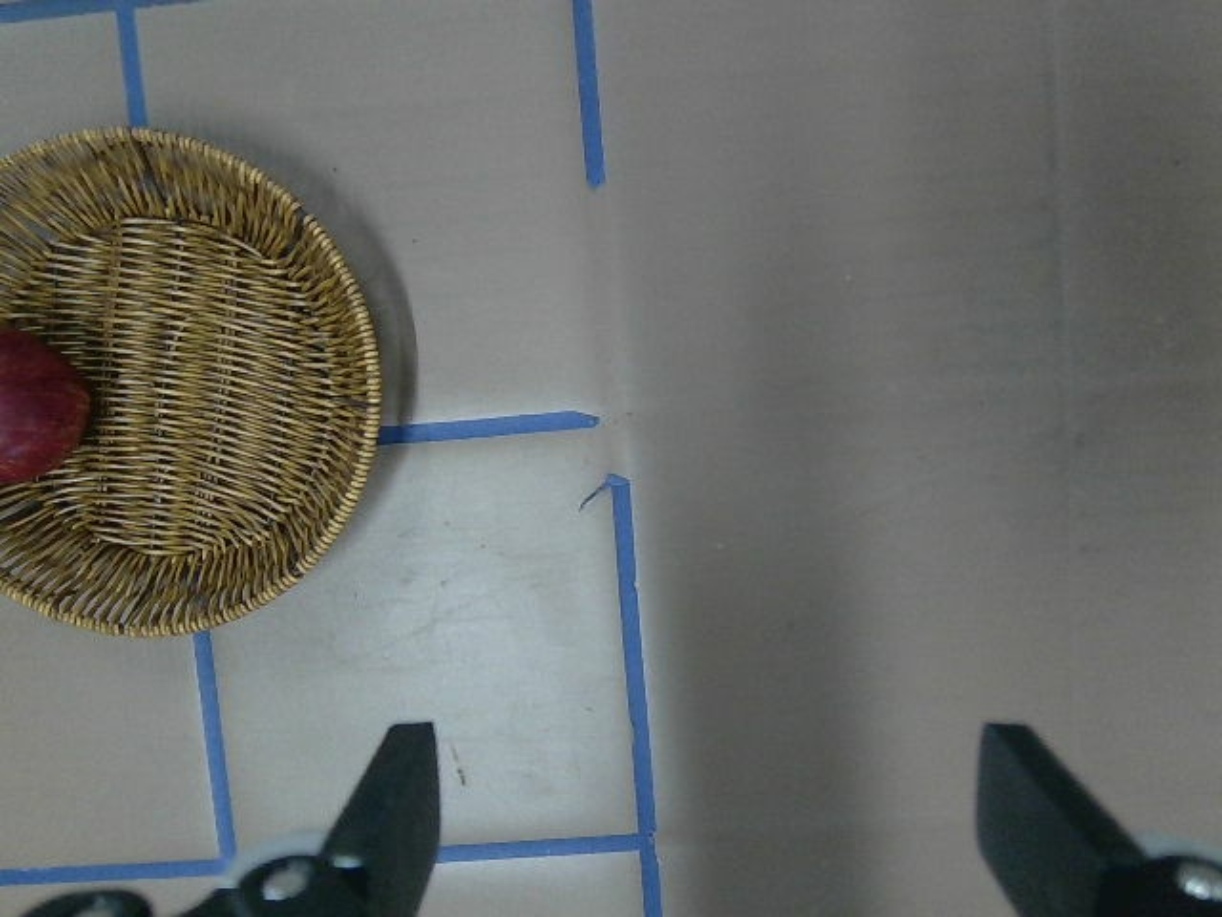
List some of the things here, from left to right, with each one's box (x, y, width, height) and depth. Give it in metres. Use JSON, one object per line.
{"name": "wicker basket", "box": [0, 128, 380, 508], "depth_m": 0.465}
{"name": "red apple", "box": [0, 329, 90, 156], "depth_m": 0.423}

